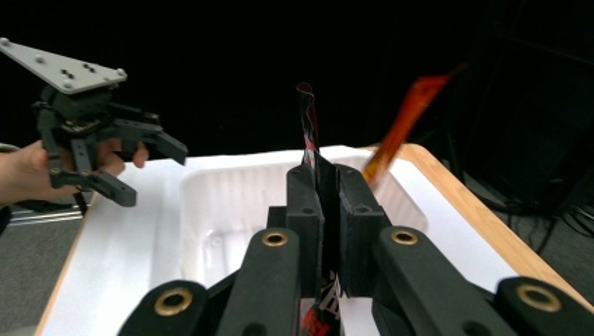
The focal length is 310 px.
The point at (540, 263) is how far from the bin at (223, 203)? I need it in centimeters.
42.1 cm

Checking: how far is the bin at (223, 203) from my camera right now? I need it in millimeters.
363 mm

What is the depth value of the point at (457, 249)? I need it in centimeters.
38.9 cm

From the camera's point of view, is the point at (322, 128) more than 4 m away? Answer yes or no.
no

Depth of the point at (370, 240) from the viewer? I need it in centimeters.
7.6 cm

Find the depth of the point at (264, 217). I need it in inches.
15.3 in

